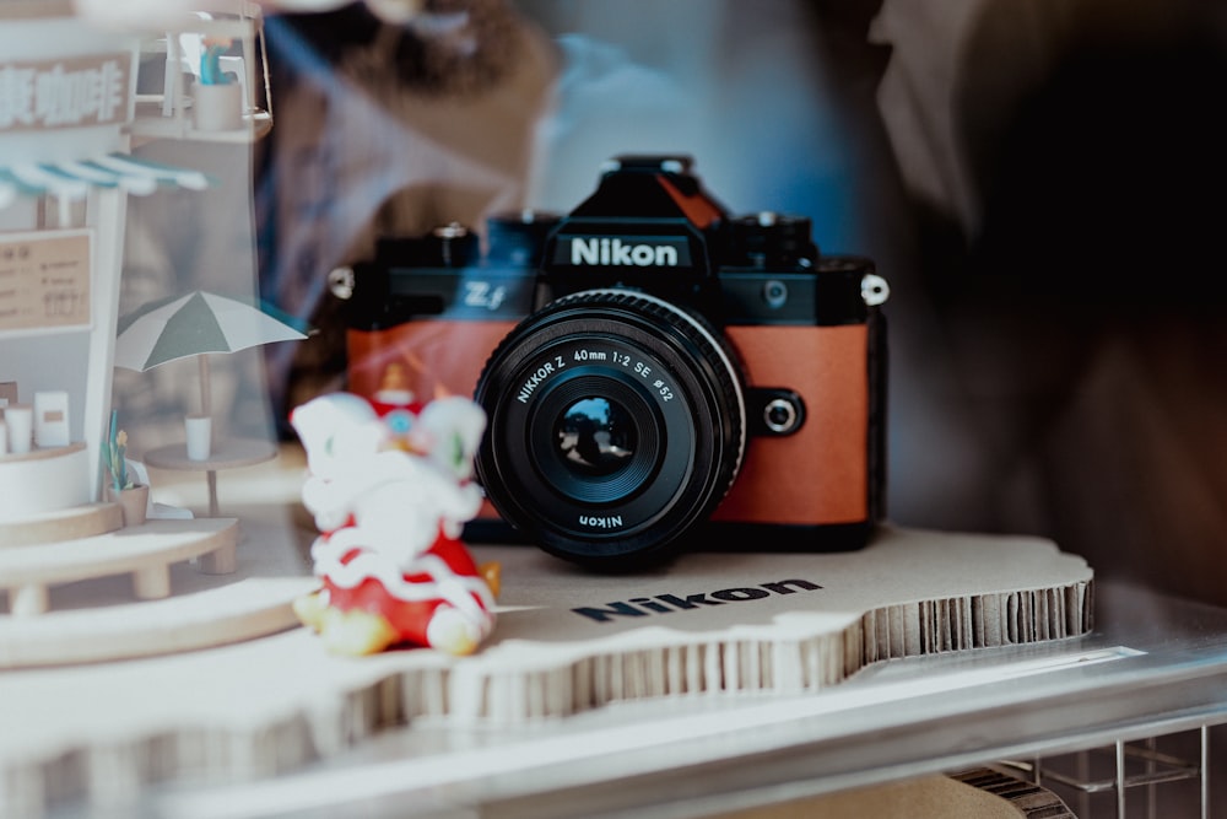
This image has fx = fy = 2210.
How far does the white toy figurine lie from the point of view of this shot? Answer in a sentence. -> The range from the camera to the white toy figurine is 47.4 centimetres.
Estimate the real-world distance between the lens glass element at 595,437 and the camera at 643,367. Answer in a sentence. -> The 3D distance between the lens glass element at 595,437 and the camera at 643,367 comes to 2.1 centimetres.
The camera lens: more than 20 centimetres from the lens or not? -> Yes
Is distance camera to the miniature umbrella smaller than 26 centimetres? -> No
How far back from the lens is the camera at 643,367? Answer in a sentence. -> The distance between the lens and the camera at 643,367 is 53.3 centimetres.
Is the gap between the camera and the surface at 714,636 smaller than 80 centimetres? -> Yes
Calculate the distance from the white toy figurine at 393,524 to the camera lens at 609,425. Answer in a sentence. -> From the white toy figurine at 393,524 to the camera lens at 609,425 it is 8.1 centimetres.
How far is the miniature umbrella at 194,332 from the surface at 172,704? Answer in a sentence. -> The miniature umbrella at 194,332 and the surface at 172,704 are 10.4 centimetres apart.
